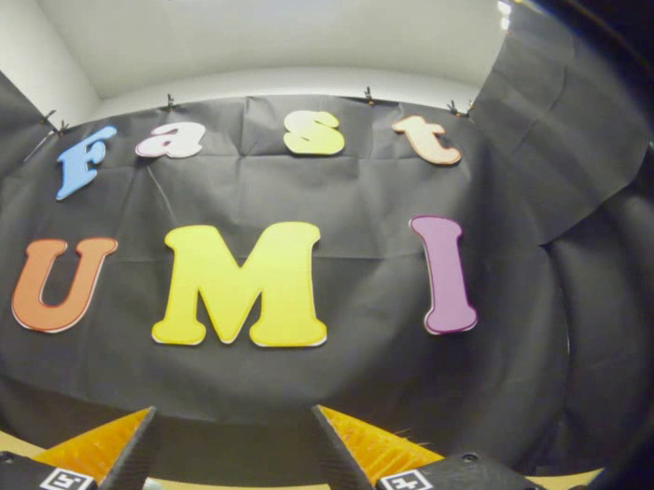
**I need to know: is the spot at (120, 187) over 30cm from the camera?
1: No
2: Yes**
2

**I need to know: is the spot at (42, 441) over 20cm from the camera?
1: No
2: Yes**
2

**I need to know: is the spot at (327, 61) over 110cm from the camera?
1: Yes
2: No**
1

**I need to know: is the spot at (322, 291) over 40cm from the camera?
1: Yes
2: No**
1

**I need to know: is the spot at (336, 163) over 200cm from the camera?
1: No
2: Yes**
1

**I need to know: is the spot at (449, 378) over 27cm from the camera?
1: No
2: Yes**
2

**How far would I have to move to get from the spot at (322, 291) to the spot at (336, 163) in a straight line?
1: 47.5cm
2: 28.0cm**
1

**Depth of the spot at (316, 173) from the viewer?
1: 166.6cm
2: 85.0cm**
2

